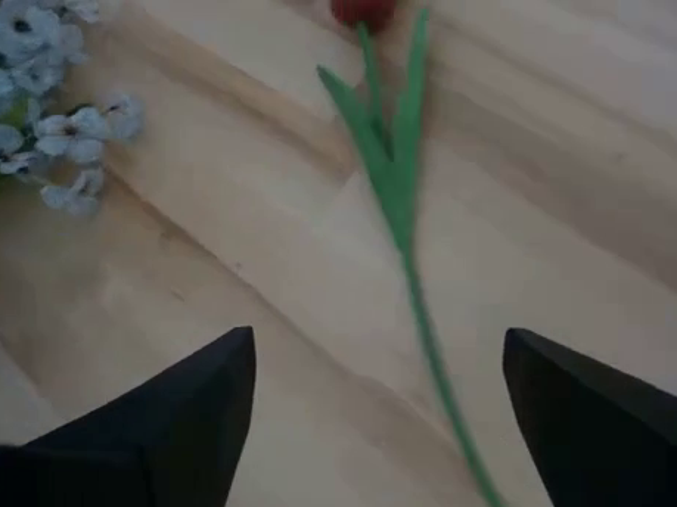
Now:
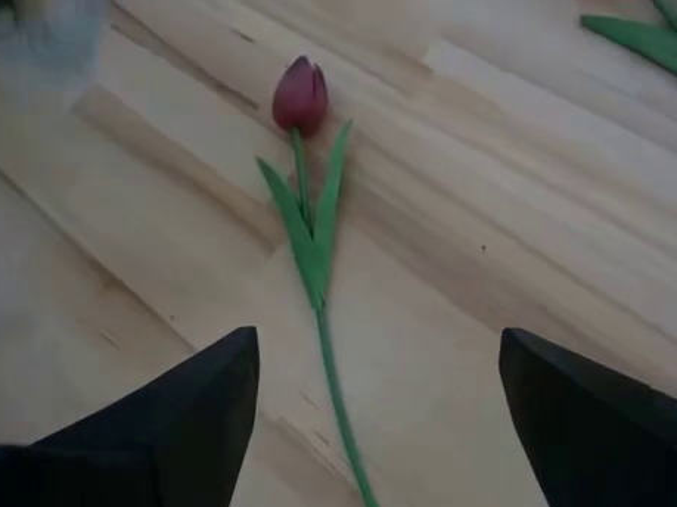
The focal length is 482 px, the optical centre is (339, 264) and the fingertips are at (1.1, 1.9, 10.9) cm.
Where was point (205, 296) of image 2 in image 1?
[272, 240]
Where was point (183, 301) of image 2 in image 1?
[247, 246]
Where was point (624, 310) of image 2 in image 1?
out of view
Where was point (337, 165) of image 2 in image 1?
[416, 68]
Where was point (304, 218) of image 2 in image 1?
[379, 138]
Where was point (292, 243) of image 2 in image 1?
[369, 170]
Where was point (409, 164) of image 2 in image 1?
[510, 54]
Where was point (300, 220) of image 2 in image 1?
[374, 140]
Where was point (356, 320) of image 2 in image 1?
[450, 259]
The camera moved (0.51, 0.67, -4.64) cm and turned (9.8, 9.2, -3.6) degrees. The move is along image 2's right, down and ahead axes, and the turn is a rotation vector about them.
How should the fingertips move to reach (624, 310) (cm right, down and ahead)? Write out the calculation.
In image 1: out of view, so can't triangulate
Depth: about 25.3 cm
Right of the camera: about 15.2 cm
Down from the camera: about 2.4 cm
From the fingertips = (right, down, depth) - fingertips = (15.2, 2.4, 25.3) - (1.1, 1.9, 10.9) = (14.1, 0.5, 14.4) cm
If I closed now, would that point be between the fingertips? no
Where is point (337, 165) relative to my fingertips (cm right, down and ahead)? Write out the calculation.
In image 1: (416, 68)
Lens distortion: small
Without the rotation = (416, 68) rotated by (-9.8, -9.2, 3.6) degrees = (345, 163)
Disparity in x = 345 - 337 = 8 px, too small to triangulate
Depth: about 29.6 cm
Right of the camera = (x - centre x) * depth / focal length = (337 - 339) * 29.6 / 482 = -0.1 cm
Down from the camera = (y - centre y) * depth / focal length = (165 - 264) * 29.6 / 482 = -6.1 cm
From the fingertips = (right, down, depth) - fingertips = (-0.1, -6.1, 29.6) - (1.1, 1.9, 10.9) = (-1.2, -8.0, 18.7) cm
If I closed now, would that point be between the fingertips? no
